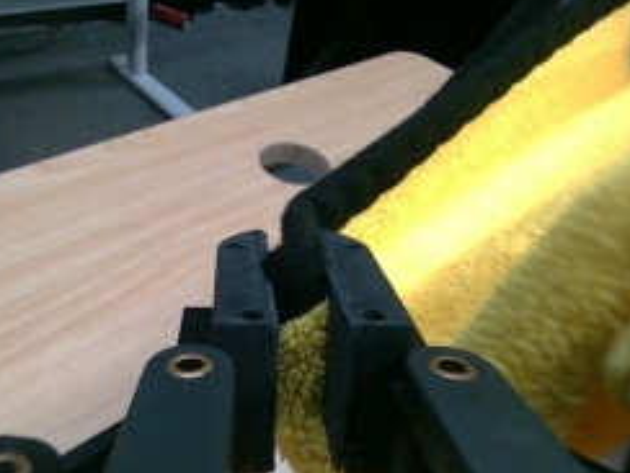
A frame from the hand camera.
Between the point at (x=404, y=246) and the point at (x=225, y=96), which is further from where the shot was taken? The point at (x=225, y=96)
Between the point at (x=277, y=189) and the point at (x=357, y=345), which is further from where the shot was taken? The point at (x=277, y=189)
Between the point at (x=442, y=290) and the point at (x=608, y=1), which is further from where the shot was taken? The point at (x=608, y=1)
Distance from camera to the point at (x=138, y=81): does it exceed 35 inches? Yes
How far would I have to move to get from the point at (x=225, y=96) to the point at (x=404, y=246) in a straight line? About 68.3 inches
